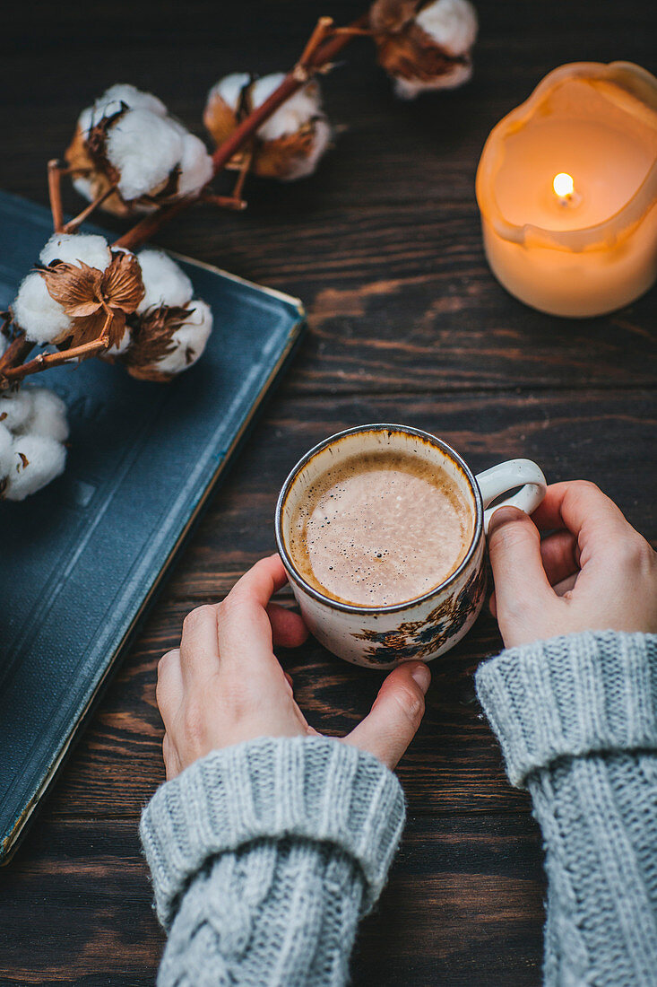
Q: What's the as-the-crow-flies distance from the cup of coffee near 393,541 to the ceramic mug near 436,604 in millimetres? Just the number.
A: 42
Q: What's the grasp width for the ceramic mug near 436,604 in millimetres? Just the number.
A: 90
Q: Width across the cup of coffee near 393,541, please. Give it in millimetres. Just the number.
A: 93
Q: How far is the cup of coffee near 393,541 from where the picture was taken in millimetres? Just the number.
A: 447
